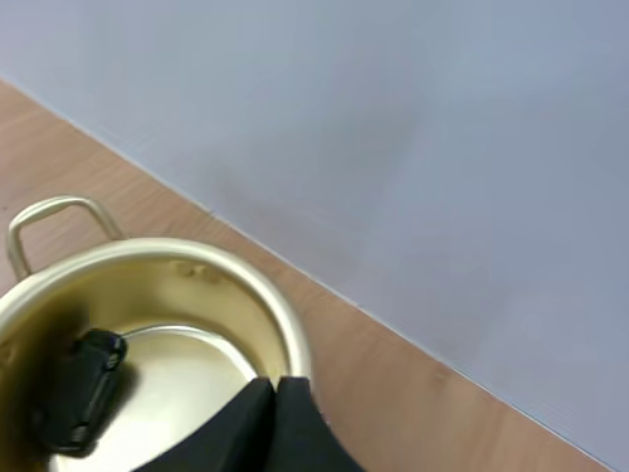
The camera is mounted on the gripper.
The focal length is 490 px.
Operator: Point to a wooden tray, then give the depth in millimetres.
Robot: This photo doesn't show any wooden tray.
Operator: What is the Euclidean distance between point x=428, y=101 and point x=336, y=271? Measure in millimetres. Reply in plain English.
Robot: Just about 152mm.
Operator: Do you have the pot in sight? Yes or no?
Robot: Yes.
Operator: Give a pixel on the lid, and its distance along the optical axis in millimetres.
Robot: No lid in view, so I can't say.
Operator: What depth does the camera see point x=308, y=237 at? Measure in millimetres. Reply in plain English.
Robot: Approximately 329mm.
